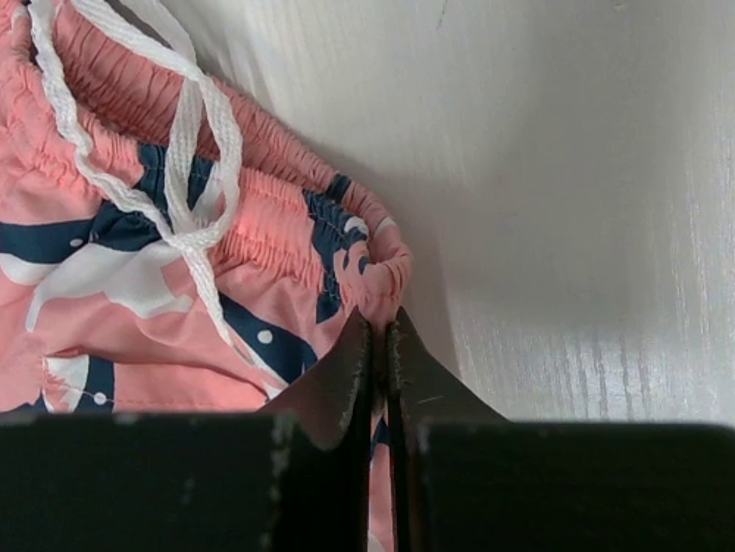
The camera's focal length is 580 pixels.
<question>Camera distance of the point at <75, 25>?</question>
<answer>0.137m</answer>
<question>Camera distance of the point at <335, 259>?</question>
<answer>0.134m</answer>
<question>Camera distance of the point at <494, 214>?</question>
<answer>0.146m</answer>
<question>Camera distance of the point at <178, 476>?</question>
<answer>0.031m</answer>
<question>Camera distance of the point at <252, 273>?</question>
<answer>0.138m</answer>
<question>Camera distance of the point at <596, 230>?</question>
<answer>0.135m</answer>
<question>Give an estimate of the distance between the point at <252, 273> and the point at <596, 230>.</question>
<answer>0.089m</answer>
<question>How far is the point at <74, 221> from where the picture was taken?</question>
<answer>0.144m</answer>
